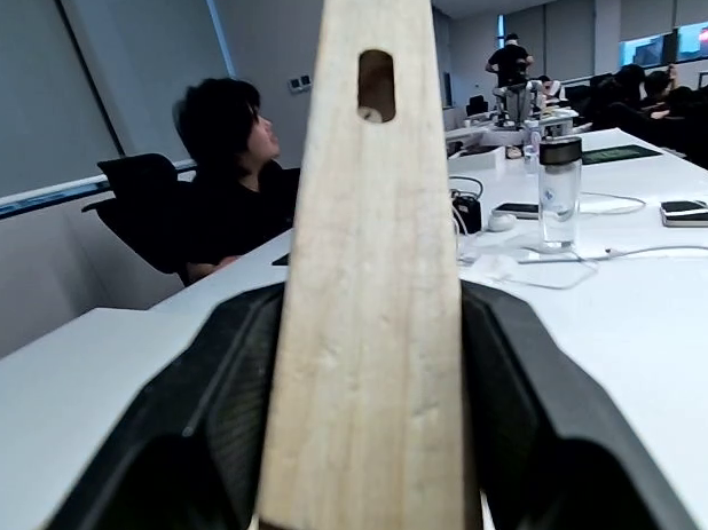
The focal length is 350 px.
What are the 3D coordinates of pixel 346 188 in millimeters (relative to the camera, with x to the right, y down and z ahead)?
(-2, -19, 86)

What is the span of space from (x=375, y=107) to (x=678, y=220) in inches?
30.85

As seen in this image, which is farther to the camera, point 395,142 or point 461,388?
point 395,142

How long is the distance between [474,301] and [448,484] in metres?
0.035

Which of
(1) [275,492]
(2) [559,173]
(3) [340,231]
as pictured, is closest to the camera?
(1) [275,492]

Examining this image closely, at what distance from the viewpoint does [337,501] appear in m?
0.061

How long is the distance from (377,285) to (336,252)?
1.2 centimetres

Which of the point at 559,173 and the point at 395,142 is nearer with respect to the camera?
the point at 395,142

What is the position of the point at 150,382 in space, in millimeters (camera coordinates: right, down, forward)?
(-34, 20, 58)

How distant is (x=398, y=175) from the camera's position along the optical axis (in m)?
0.087

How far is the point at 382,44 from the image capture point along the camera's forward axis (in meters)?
0.096

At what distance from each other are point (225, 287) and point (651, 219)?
875 mm

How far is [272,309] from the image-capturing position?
7.6 centimetres

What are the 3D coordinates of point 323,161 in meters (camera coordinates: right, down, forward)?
(-0.008, -0.026, 0.089)

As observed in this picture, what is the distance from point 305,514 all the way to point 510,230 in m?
0.790

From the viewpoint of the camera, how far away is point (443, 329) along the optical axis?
72 millimetres

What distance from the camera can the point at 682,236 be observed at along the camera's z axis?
1.877ft

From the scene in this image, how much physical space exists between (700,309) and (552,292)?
15.9 cm

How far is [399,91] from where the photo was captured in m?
0.093

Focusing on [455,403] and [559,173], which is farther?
[559,173]

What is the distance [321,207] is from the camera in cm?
8.5

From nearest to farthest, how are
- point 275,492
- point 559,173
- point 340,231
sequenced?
point 275,492, point 340,231, point 559,173

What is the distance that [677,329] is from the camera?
37.7 cm
